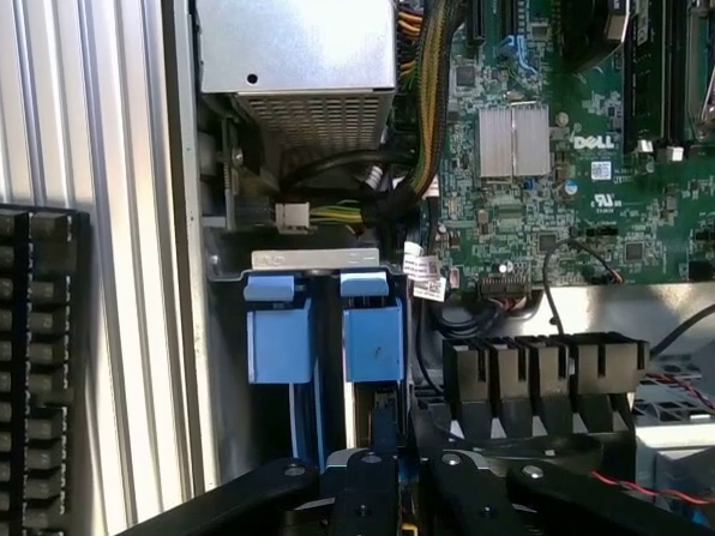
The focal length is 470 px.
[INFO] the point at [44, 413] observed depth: 297 millimetres.
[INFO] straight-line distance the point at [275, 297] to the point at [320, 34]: 87 millimetres.
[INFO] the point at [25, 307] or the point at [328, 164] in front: The point at [328, 164].
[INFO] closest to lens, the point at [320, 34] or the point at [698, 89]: The point at [320, 34].
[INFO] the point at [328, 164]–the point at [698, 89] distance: 256 millimetres.
